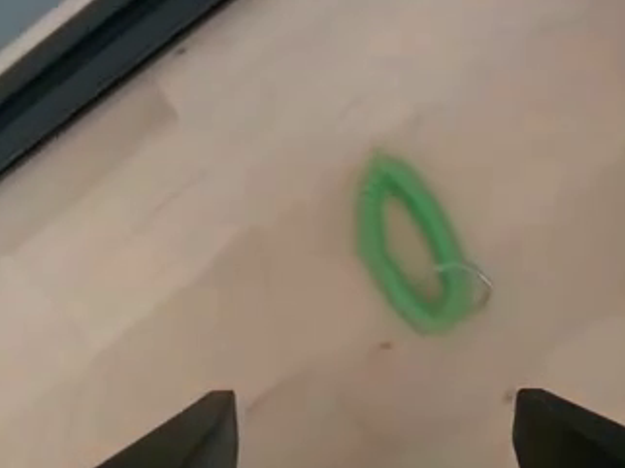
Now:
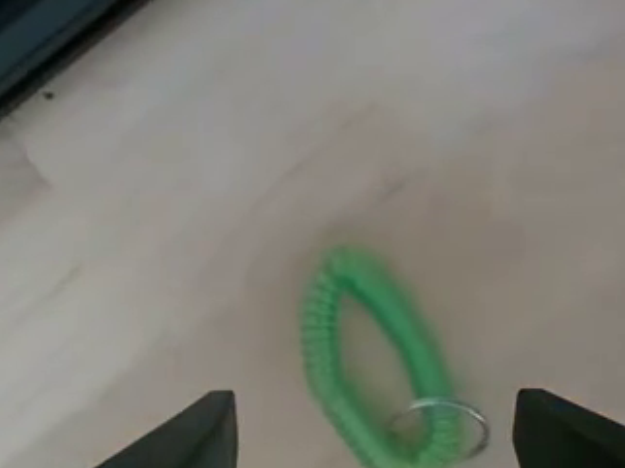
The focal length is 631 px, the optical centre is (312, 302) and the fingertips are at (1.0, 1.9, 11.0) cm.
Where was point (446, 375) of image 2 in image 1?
[459, 246]
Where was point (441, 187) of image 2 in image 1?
[450, 118]
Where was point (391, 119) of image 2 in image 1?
[415, 71]
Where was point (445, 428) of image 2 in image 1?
[458, 287]
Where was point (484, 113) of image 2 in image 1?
[478, 67]
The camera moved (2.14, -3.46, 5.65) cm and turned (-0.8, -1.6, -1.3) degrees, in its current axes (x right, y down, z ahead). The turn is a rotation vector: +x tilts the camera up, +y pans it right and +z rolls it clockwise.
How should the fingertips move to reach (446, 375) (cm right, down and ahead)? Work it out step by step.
In image 1: (459, 246)
Lens distortion: small
Without the rotation = (459, 246) rotated by (0.8, 1.6, 1.3) degrees = (479, 240)
Shift in y = 240 − 375 = -135 px
Pixels from centre = 240 − 302 = -62 px
Depth = (focal length × move down − pixels from centre × move ahead) ÷ shift = (631 × (-3.46) − (-62) × 5.65) ÷ (-135) = (-2183.26 − (-350.3)) ÷ (-135) = -1832.96 ÷ (-135) = 13.6 cm
Right of the camera = (x − centre x) × depth ÷ focal length = (446 − 312) × 13.6 ÷ 631 = 2.9 cm
Down from the camera = (y − centre y) × depth ÷ focal length = (375 − 302) × 13.6 ÷ 631 = 1.6 cm
Offset = (right, down, depth) − fingertips = (2.9, 1.6, 13.6) − (1.0, 1.9, 11.0) = (1.9, -0.3, 2.6) cm
Between the fingers? no
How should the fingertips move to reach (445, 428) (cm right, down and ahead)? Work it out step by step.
In image 1: (458, 287)
Lens distortion: small
Without the rotation = (458, 287) rotated by (0.8, 1.6, 1.3) degrees = (477, 282)
Shift in y = 282 − 428 = -146 px
Pixels from centre = 282 − 302 = -20 px
Depth = (focal length × move down − pixels from centre × move ahead) ÷ shift = (631 × (-3.46) − (-20) × 5.65) ÷ (-146) = (-2183.26 − (-113)) ÷ (-146) = -2070.26 ÷ (-146) = 14.2 cm
Right of the camera = (x − centre x) × depth ÷ focal length = (445 − 312) × 14.2 ÷ 631 = 3.0 cm
Down from the camera = (y − centre y) × depth ÷ focal length = (428 − 302) × 14.2 ÷ 631 = 2.8 cm
Offset = (right, down, depth) − fingertips = (3.0, 2.8, 14.2) − (1.0, 1.9, 11.0) = (2.0, 0.9, 3.2) cm
Between the fingers? no
